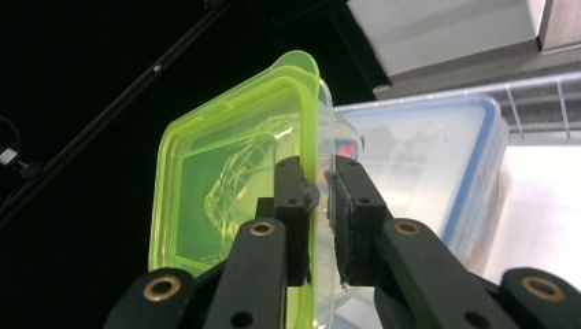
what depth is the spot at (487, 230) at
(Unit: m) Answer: 0.181
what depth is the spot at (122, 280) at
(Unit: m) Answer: 1.057
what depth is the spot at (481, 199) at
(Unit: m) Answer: 0.149
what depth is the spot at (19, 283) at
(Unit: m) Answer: 0.888
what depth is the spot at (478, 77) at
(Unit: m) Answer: 1.523
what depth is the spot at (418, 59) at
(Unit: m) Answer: 1.795
